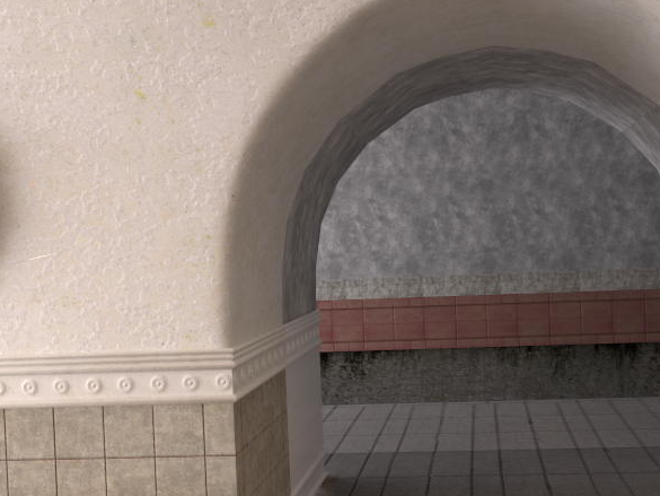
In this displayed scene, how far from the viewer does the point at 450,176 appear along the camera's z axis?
12502 mm

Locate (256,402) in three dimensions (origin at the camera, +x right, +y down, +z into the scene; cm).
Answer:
(-39, 82, 535)

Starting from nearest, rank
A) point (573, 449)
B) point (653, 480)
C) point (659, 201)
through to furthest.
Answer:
point (653, 480)
point (573, 449)
point (659, 201)

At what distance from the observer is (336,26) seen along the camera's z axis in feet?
14.3

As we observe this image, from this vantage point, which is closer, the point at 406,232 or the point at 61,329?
the point at 61,329

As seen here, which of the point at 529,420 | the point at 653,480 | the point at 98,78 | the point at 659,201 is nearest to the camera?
the point at 98,78

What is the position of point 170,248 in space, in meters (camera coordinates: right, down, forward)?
(-0.76, 0.00, 4.85)

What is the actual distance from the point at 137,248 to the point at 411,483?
3.11 meters

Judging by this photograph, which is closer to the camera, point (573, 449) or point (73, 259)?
point (73, 259)

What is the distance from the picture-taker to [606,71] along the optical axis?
5.87m

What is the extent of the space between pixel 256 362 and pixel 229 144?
1290mm

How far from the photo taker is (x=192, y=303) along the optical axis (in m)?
4.88

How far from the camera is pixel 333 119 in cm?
590

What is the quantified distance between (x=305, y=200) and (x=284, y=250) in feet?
1.53

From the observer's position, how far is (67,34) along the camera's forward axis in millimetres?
4529

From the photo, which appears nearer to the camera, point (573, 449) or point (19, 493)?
point (19, 493)

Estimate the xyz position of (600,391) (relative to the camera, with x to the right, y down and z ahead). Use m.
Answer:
(3.48, 1.84, 12.65)

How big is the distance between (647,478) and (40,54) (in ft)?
15.8

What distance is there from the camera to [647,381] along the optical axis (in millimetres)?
12563

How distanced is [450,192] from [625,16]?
7.99 m

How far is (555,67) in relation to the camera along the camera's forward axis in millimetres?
6334

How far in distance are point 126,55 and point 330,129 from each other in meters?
1.72

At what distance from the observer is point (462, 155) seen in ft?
40.5
